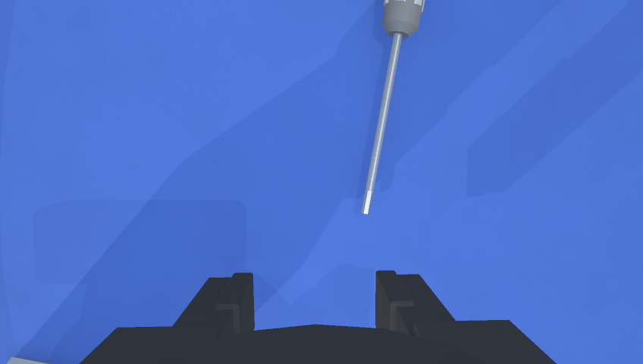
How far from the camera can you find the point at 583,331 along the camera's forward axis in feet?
0.565

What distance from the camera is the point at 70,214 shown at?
0.526 ft

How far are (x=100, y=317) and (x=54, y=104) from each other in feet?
0.311

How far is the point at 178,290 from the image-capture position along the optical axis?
165 mm

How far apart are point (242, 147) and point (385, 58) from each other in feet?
0.234

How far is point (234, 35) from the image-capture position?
153 mm

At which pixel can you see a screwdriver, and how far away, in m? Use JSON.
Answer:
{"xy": [398, 26], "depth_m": 0.142}

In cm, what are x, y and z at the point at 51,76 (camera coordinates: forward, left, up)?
(15.3, 11.2, 4.4)

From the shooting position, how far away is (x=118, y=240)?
0.162 meters

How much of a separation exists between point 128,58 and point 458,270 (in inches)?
6.65

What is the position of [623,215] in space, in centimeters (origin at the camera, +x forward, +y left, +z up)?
(16.6, -13.5, -1.5)

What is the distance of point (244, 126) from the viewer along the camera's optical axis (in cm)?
15.8

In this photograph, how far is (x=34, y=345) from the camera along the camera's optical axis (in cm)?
16.7

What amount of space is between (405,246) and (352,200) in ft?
0.105

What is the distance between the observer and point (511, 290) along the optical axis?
16.9 centimetres
